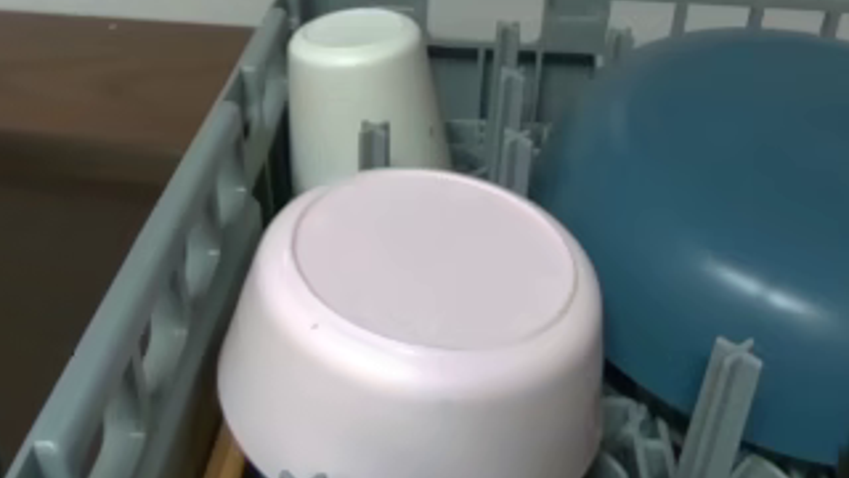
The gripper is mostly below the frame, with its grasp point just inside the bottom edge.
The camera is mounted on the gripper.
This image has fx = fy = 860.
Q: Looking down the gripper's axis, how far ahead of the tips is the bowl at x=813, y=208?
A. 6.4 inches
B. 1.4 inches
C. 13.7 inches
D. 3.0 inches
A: A. 6.4 inches
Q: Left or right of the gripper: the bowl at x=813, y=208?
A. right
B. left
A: A. right
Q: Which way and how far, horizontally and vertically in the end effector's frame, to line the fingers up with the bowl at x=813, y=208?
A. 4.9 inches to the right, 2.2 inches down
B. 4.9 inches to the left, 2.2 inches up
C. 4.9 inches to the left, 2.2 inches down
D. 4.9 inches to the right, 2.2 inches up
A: A. 4.9 inches to the right, 2.2 inches down
